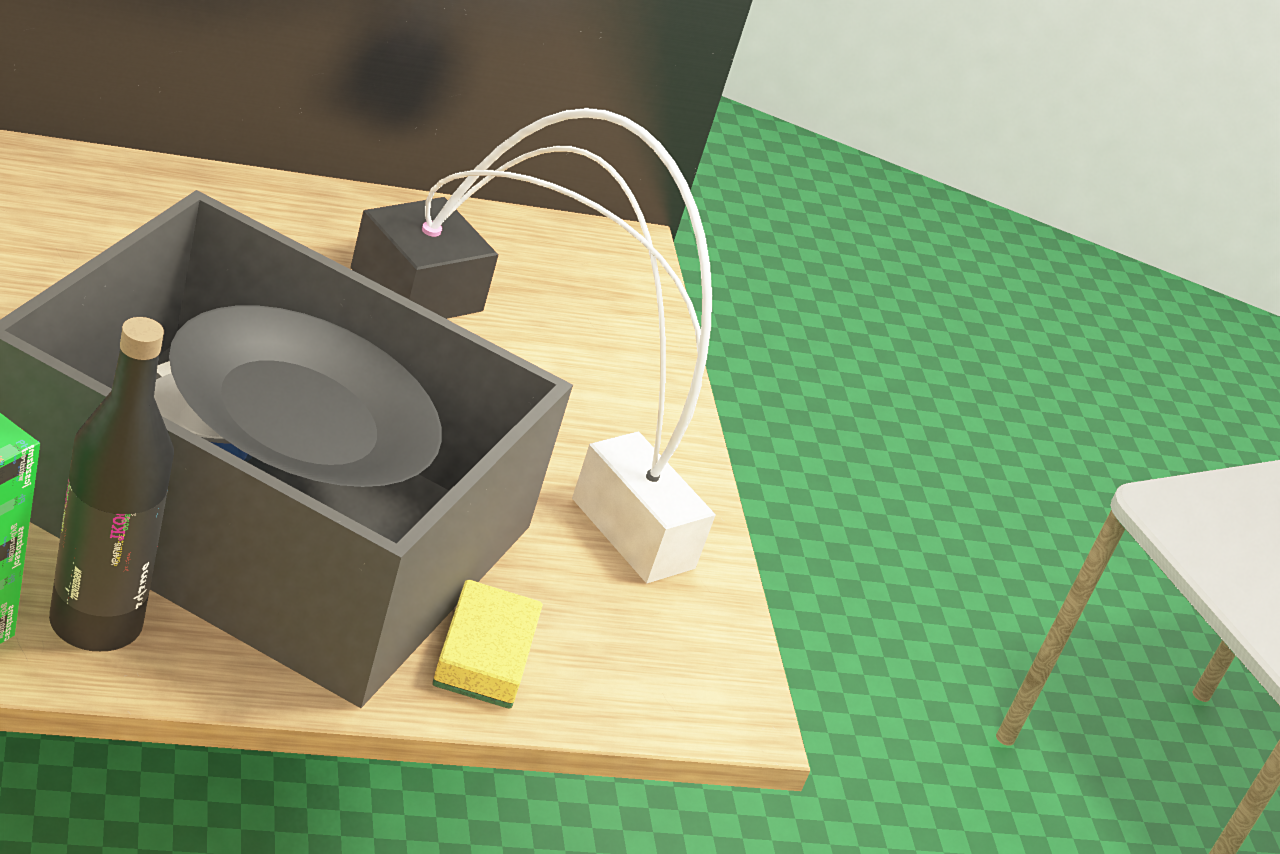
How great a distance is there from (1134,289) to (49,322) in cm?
280.0

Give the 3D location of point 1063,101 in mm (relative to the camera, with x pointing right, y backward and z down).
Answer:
(799, -4271, -614)

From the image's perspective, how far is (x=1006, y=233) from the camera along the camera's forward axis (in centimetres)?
434.5

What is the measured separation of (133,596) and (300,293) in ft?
1.226

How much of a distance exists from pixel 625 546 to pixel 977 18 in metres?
2.408

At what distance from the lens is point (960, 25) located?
13.947 ft

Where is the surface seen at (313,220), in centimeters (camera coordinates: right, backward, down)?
(-34.4, -238.8, -21.8)

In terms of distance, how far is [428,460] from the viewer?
192.1 cm

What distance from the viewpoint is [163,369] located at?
6.871 ft

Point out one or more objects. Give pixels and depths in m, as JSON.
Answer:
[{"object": "plate", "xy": [305, 395], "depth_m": 1.959}, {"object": "bottle", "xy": [114, 504], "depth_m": 1.735}]

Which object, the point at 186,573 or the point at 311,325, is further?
the point at 311,325

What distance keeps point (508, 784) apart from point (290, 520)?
117.6cm

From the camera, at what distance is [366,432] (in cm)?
195.3

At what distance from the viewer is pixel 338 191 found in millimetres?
2443

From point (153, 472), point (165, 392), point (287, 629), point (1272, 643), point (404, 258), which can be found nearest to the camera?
point (153, 472)

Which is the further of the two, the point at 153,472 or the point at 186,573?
the point at 186,573

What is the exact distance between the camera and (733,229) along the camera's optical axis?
4.095 m

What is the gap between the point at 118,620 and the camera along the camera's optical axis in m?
1.817
